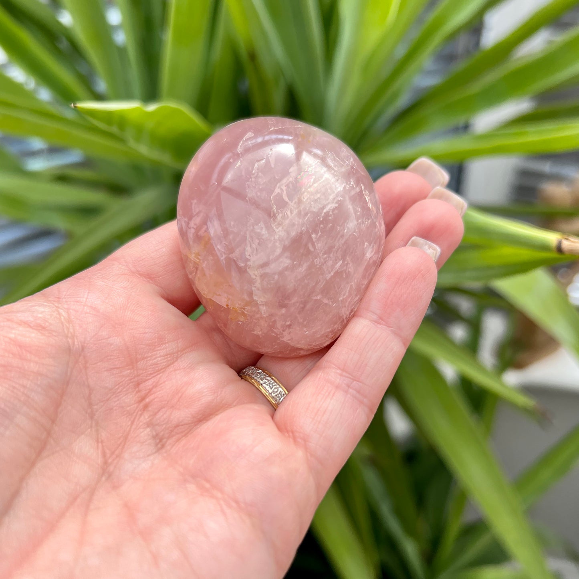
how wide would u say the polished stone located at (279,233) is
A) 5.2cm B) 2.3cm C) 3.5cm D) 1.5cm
A

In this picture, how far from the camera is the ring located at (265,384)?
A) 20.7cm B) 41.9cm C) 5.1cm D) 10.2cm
A

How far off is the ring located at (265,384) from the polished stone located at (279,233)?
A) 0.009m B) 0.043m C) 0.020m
B

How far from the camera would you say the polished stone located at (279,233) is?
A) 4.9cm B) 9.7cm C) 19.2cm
C

